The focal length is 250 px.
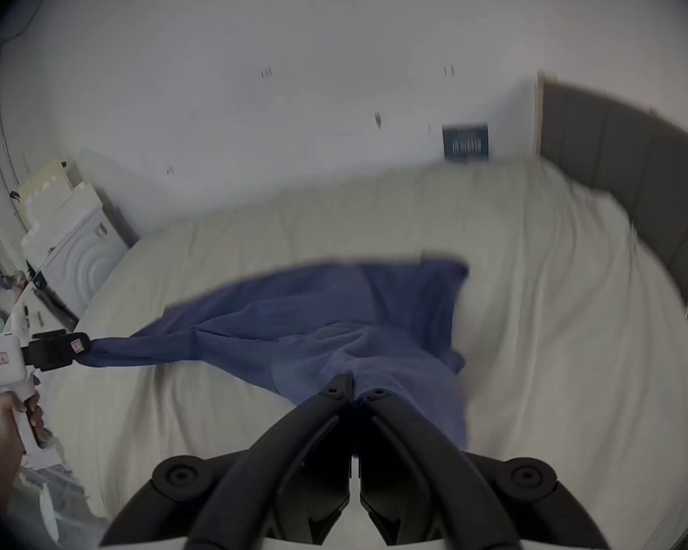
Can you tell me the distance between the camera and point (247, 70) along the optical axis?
0.627 metres

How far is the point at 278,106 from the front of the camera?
73.2 centimetres

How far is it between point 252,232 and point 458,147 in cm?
77.2

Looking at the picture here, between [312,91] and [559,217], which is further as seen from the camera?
[312,91]

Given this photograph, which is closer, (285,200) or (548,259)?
(548,259)

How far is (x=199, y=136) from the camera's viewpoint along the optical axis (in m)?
0.816

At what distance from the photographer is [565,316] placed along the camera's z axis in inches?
9.12

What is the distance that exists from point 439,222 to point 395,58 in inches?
24.15

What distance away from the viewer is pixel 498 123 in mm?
662

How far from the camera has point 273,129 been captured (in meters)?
0.794

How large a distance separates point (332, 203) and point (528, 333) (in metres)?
0.532

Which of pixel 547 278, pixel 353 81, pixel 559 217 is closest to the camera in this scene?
pixel 547 278

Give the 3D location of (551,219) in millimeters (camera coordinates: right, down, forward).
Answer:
(395, -106, 348)

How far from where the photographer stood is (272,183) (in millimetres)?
964

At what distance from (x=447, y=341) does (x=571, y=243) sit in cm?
29.4

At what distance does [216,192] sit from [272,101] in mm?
508

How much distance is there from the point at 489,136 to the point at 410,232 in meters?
0.645

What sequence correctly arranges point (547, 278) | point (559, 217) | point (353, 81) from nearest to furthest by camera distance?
point (547, 278) → point (559, 217) → point (353, 81)

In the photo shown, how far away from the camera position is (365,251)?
1.475 ft

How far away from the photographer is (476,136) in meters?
0.719

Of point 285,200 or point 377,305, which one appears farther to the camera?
point 285,200

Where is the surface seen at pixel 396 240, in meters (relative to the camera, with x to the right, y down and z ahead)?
(0.098, -0.063, 0.446)

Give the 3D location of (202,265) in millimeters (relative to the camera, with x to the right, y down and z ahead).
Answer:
(-382, -23, 592)
